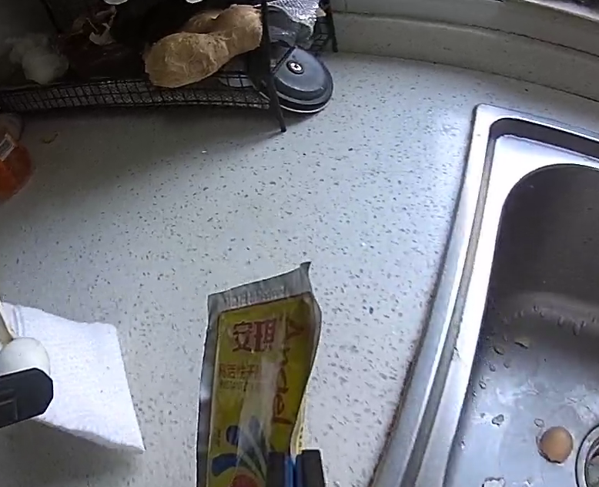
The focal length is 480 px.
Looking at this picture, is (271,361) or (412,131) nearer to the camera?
(271,361)

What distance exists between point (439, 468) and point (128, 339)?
196 millimetres

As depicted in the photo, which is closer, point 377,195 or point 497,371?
point 377,195

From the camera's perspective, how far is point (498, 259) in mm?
327

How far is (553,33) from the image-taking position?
0.35 meters

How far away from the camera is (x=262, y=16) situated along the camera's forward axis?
0.31 m

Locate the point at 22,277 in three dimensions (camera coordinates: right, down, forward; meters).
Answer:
(-0.219, 0.018, 0.325)

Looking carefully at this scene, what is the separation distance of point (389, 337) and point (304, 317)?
0.13 meters

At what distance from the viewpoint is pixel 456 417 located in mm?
216

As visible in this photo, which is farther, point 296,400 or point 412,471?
point 412,471

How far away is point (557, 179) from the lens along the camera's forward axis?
33.5 centimetres

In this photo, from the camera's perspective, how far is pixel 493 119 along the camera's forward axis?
1.144ft

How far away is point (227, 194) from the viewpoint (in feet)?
1.11

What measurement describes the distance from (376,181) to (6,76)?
0.44 meters

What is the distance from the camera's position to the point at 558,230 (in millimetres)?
370

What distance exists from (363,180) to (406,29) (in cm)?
19.1

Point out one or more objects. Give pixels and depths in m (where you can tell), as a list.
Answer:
- yellow yeast packet [260, 384]: 0.133 m
- wire rack [142, 88]
- white paper towel [76, 377]

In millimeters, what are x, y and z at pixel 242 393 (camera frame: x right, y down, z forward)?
(-17, 45, 137)
